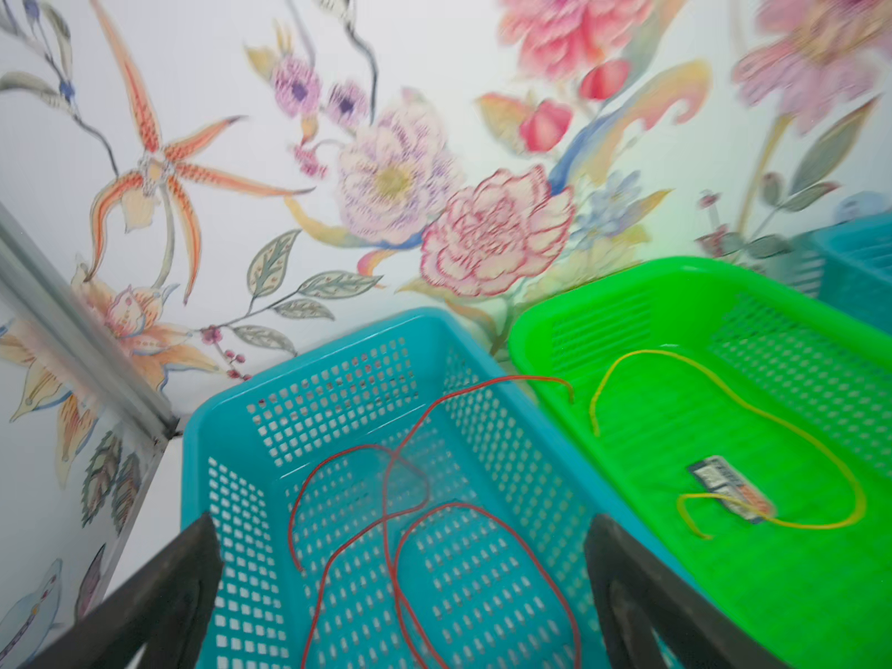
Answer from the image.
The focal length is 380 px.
Left/right direction to push the bright green perforated plastic basket at [714, 272] to the teal perforated plastic basket at [193, 491]: left.
Looking at the image, the teal perforated plastic basket at [193, 491] is positioned relative to the bright green perforated plastic basket at [714, 272] in this vertical direction: down.
